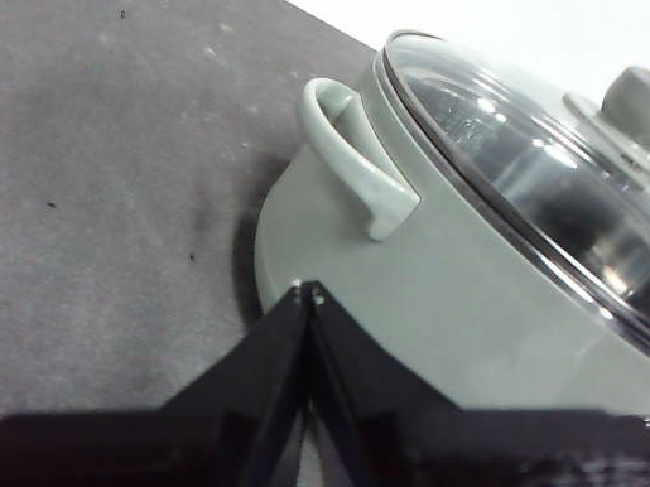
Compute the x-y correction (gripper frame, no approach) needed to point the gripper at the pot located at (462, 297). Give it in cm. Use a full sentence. To center the pot located at (462, 297) on the tool axis, the gripper moves 5.3 cm to the right and 3.3 cm down.
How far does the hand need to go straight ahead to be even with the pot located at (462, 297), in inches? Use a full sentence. The pot located at (462, 297) lies ahead of the gripper tips, along the gripper axis, by 2.2 in.
